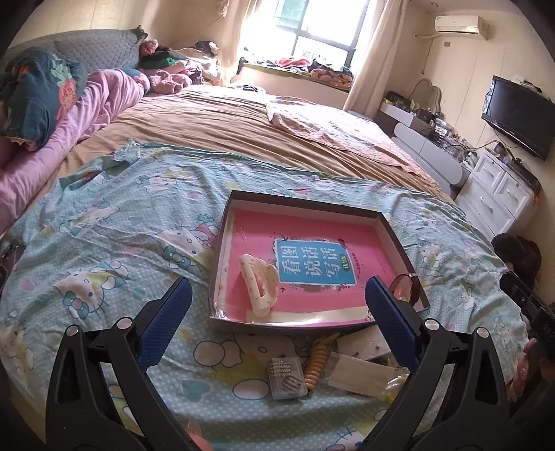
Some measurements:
the spot at (420, 169) z distance from camera (cm):
91.1
the spot at (400, 332) z distance from camera (cm):
6.9
the spot at (375, 164) z distance from camera (cm):
72.1
the spot at (341, 368) z distance from camera (cm):
18.1
the spot at (201, 258) z distance from camera (cm):
27.5
the spot at (157, 166) z distance from camera (cm):
43.2
the spot at (427, 210) range from camera (cm):
55.6
